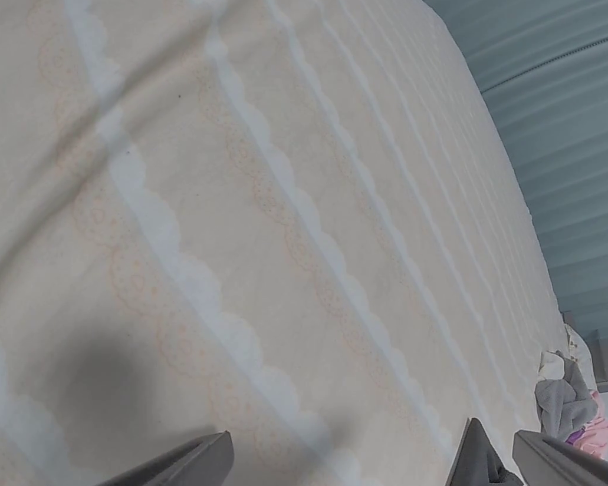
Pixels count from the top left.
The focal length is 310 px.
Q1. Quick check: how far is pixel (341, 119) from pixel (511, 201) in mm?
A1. My estimate is 718mm.

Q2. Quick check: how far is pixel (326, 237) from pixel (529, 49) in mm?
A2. My estimate is 1569mm.

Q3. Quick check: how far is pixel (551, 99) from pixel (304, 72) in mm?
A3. My estimate is 1479mm.

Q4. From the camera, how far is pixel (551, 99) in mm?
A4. It's about 1058mm away.

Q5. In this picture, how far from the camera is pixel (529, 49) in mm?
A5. The depth is 1039mm.

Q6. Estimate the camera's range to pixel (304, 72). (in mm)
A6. 217mm from the camera.

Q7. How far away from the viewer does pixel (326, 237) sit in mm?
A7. Estimated at 179mm.

